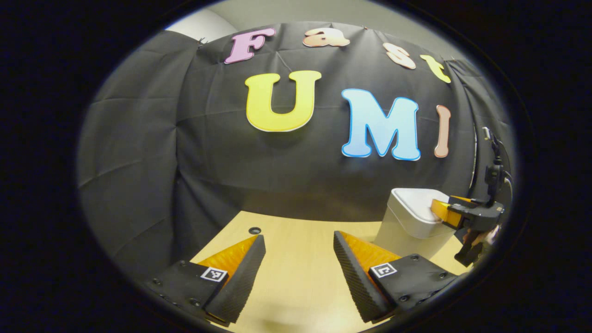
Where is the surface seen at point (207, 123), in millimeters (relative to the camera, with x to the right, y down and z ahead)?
(-438, -267, 618)

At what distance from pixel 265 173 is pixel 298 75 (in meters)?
0.54

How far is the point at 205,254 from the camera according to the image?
0.39m

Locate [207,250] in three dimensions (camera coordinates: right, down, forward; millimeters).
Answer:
(-331, 346, 412)

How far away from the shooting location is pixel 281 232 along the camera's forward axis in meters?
0.60

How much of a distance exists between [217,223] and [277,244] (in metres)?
0.47

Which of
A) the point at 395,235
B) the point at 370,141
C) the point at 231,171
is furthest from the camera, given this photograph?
the point at 231,171

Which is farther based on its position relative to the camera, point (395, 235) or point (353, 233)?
point (353, 233)

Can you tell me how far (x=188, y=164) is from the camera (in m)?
0.68

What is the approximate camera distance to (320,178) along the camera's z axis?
625 millimetres

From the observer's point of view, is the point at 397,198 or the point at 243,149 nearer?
the point at 397,198

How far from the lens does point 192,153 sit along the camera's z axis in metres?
0.67

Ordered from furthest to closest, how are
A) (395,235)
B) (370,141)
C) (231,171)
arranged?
(231,171) > (370,141) > (395,235)

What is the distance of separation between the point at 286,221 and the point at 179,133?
2.724 ft

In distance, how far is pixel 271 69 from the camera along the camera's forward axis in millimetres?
554

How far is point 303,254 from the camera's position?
46.6 centimetres

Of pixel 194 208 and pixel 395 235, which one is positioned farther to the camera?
pixel 194 208

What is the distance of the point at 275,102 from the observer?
0.58 meters

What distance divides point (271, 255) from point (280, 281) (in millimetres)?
138

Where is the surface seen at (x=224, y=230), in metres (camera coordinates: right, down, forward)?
(-0.319, 0.308, 0.561)

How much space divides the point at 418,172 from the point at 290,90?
708 millimetres

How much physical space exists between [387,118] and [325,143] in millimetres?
304

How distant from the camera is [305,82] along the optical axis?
0.55 m
